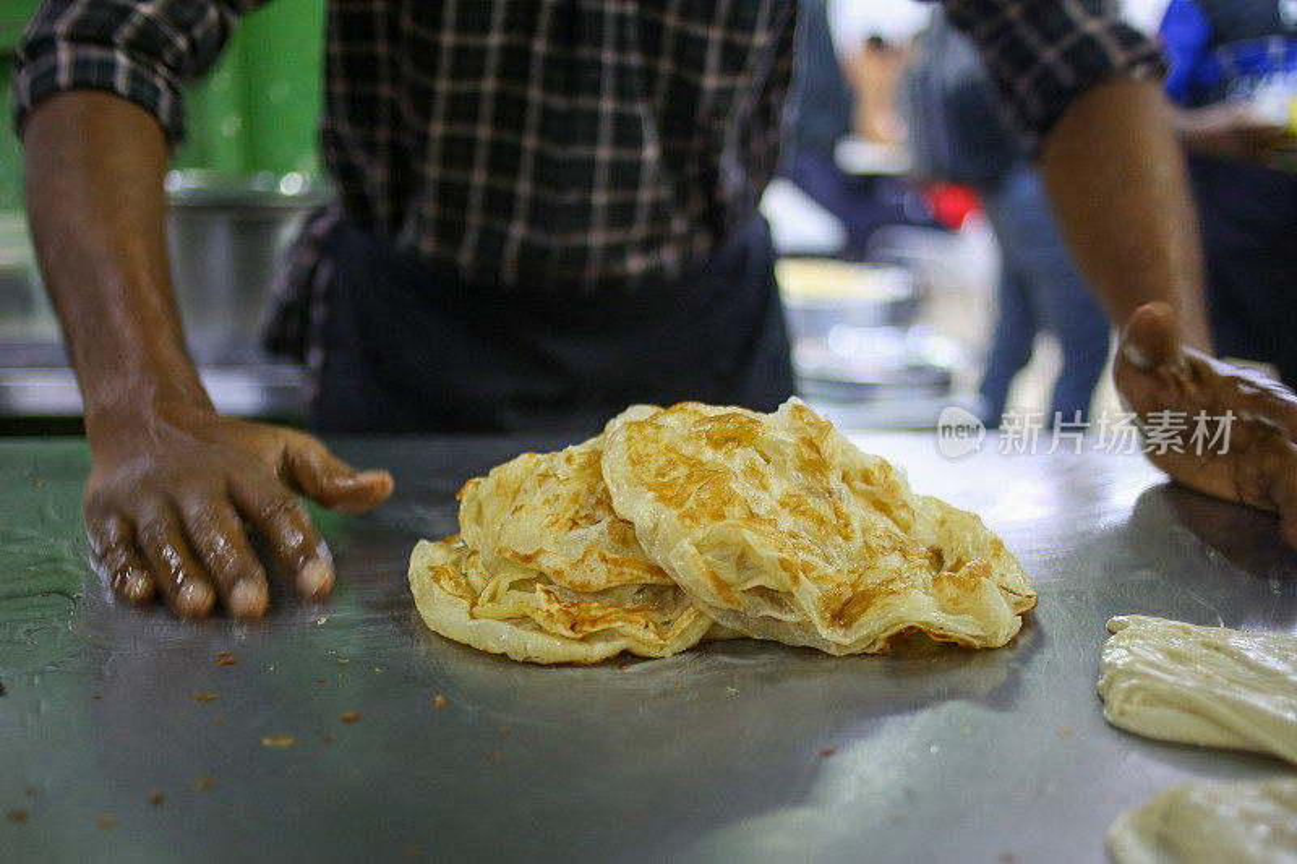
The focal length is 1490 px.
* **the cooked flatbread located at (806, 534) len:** 200 mm.
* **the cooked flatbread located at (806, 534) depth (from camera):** 669 mm.
